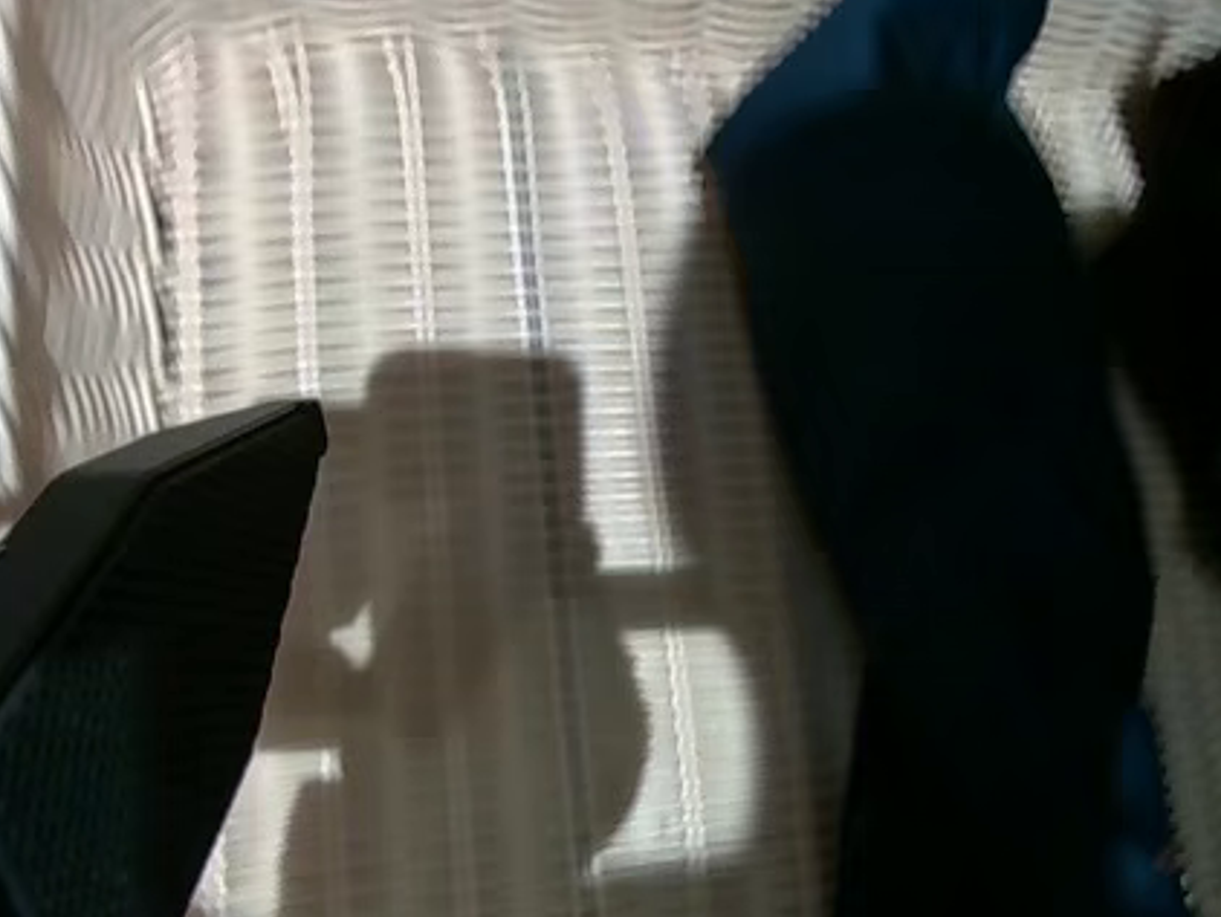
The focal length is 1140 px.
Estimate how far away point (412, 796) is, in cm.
24.4
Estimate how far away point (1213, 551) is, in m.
0.315
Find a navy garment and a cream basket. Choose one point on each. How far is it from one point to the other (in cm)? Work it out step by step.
Navy garment: pixel (930, 351), depth ≈ 26.1 cm
Cream basket: pixel (319, 76), depth ≈ 26.4 cm
Difference in the image plane ≈ 15.6 cm
Depth difference = 26.4 − 26.1 = 0.3 cm
Total distance = √(difference in the image plane² + depth difference²) = √(15.6² + 0.3²) = 15.6 cm
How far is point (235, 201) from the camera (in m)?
0.254
